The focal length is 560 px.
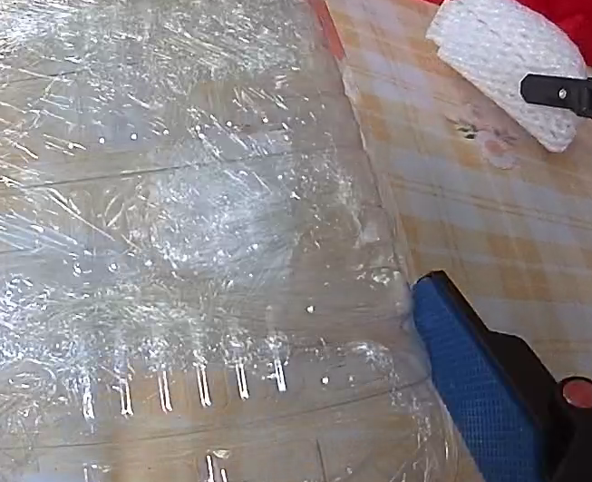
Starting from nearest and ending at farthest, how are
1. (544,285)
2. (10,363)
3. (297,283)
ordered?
(10,363)
(297,283)
(544,285)

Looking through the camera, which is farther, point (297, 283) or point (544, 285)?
point (544, 285)

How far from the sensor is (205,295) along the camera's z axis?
135mm

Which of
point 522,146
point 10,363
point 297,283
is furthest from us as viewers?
point 522,146

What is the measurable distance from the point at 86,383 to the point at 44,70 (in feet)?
0.318

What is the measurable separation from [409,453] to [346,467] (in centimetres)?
1.6

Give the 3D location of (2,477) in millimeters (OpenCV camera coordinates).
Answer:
(-62, 58, 107)

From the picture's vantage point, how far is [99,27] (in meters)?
0.166

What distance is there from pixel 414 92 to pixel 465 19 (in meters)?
0.067

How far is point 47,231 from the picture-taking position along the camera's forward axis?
0.129m

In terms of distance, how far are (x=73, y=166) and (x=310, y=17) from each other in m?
0.101

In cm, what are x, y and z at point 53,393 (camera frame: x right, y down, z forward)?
(-5.2, 3.7, 11.6)

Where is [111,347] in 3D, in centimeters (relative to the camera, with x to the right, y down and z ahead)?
(-4.1, 2.6, 12.4)

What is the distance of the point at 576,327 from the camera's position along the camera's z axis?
0.328 meters

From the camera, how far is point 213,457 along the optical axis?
0.122 meters

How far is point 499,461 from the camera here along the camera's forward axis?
0.087 meters

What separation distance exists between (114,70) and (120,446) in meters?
0.110

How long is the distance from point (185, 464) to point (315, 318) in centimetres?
4.7

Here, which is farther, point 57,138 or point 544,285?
point 544,285

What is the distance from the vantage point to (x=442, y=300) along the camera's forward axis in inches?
4.54

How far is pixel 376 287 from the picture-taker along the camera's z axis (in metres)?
0.143

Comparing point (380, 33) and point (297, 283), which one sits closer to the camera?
point (297, 283)

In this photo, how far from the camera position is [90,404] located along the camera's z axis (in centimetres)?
11.8
